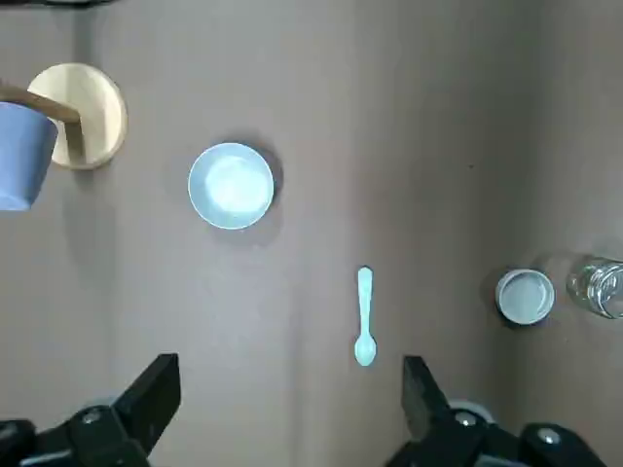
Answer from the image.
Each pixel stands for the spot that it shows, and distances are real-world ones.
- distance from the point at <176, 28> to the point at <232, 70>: 9.9 centimeters
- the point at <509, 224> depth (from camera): 57.9 centimeters
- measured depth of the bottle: 52.9 centimeters
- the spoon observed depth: 59.4 centimeters
